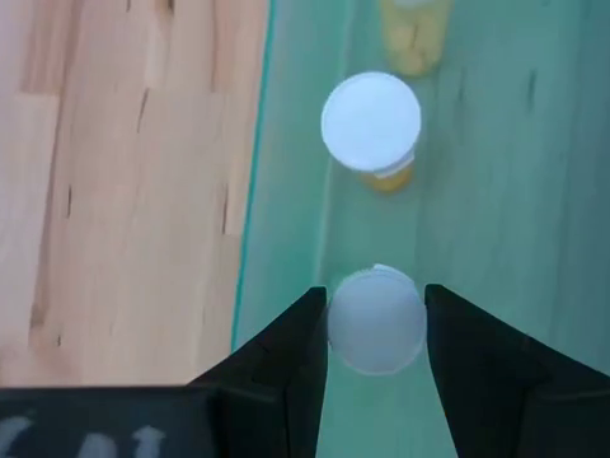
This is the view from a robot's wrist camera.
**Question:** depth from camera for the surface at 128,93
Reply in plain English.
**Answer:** The z-distance from the camera to the surface at 128,93 is 19.9cm.

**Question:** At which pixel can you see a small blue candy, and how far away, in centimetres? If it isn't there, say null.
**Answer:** null

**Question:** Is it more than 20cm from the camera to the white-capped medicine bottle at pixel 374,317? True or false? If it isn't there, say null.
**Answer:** False

